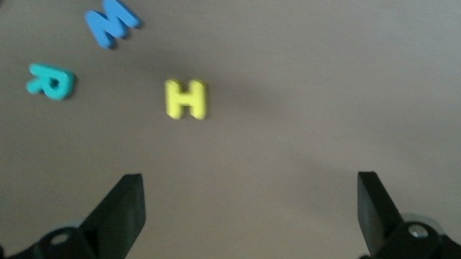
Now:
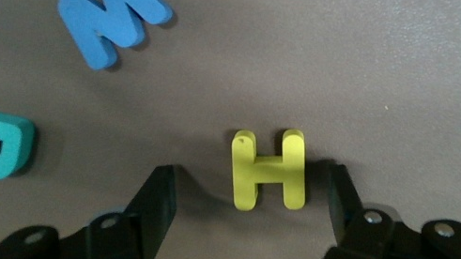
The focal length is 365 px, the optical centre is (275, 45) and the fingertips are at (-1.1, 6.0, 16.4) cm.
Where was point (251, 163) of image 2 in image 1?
[176, 95]
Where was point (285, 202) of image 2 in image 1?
[194, 115]
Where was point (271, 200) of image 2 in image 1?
[189, 114]
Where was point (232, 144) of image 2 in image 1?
[165, 85]
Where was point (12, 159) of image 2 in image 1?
[63, 90]
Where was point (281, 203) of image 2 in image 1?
[193, 115]
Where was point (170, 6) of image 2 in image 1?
[139, 18]
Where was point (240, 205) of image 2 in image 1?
[171, 115]
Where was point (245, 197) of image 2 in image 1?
[173, 112]
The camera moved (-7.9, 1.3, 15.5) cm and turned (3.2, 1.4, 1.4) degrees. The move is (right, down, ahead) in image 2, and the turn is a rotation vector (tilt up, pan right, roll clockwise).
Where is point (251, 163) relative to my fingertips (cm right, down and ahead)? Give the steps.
In image 1: (176, 95)
Lens distortion: small
Corrected for the turn = (176, 95) rotated by (-3.2, -1.4, -1.4) degrees = (167, 119)
Parallax in x = 167 - 251 = -84 px
Pixels from centre = 167 - 275 = -108 px
Depth = (focal length * move right - pixels from centre * move ahead) / parallax = (365 * (-7.9) - (-108) * 15.5) / (-84) = (-2883.5 - (-1674)) / (-84) = -1209.5 / (-84) = 14.4 cm
Right of the camera = (x - centre x) * depth / focal length = (251 - 275) * 14.4 / 365 = -0.9 cm
Down from the camera = (y - centre y) * depth / focal length = (163 - 45) * 14.4 / 365 = 4.7 cm
Offset = (right, down, depth) - fingertips = (-0.9, 4.7, 14.4) - (-1.1, 6.0, 16.4) = (0.2, -1.3, -2.0) cm
Between the fingers? maybe
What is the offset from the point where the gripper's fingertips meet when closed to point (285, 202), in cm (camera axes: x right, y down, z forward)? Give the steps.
In image 1: (194, 115)
Lens distortion: small
Corrected for the turn = (194, 115) rotated by (-3.2, -1.4, -1.4) degrees = (186, 139)
Parallax in x = 186 - 285 = -99 px
Pixels from centre = 186 - 275 = -89 px
Depth = (focal length * move right - pixels from centre * move ahead) / parallax = (365 * (-7.9) - (-89) * 15.5) / (-99) = (-2883.5 - (-1379.5)) / (-99) = -1504 / (-99) = 15.2 cm
Right of the camera = (x - centre x) * depth / focal length = (285 - 275) * 15.2 / 365 = 0.4 cm
Down from the camera = (y - centre y) * depth / focal length = (202 - 45) * 15.2 / 365 = 6.5 cm
Offset = (right, down, depth) - fingertips = (0.4, 6.5, 15.2) - (-1.1, 6.0, 16.4) = (1.5, 0.5, -1.2) cm
Between the fingers? yes
